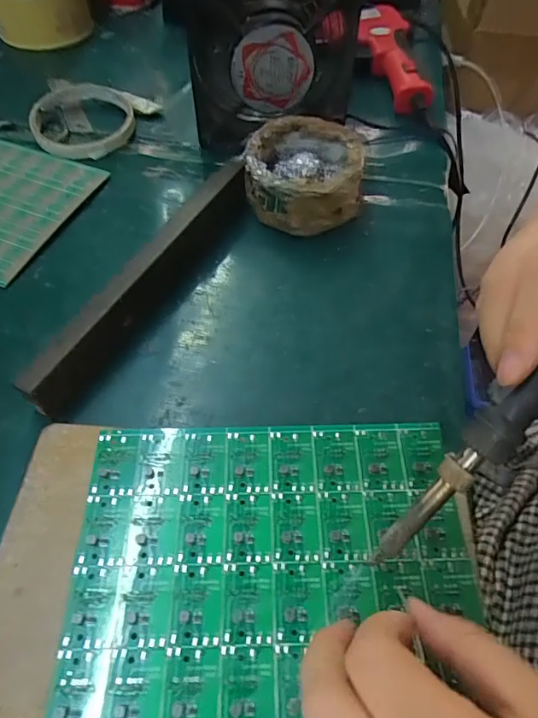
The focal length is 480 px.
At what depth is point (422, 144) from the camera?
1.340ft

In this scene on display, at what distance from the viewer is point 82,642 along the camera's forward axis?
187 mm

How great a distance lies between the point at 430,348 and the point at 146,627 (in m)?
0.213

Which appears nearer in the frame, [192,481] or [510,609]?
[192,481]

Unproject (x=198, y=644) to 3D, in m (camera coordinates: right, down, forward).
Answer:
(-0.028, 0.112, 0.187)

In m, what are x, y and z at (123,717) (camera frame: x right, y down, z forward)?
(-0.053, 0.130, 0.173)

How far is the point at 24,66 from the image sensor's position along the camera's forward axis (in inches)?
20.89

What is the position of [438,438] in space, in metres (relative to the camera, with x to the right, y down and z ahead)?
(0.083, 0.039, 0.234)

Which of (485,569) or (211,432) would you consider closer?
(211,432)

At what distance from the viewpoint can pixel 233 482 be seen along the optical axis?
0.223 meters

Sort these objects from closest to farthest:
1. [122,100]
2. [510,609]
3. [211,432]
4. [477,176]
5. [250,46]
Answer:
[211,432]
[510,609]
[250,46]
[122,100]
[477,176]

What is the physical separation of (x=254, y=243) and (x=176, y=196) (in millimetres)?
76

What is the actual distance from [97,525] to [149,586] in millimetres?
36

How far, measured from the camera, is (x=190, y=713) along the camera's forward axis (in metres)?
0.174

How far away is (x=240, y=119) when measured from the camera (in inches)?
16.01

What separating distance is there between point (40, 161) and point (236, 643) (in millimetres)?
369

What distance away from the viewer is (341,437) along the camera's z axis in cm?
23.5

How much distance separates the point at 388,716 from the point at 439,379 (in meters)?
0.187

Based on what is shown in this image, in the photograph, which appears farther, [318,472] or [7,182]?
[7,182]

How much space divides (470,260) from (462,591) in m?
0.627

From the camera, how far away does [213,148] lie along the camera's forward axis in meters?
0.393

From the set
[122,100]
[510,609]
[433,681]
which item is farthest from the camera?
[122,100]

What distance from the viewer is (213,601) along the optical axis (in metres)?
0.196
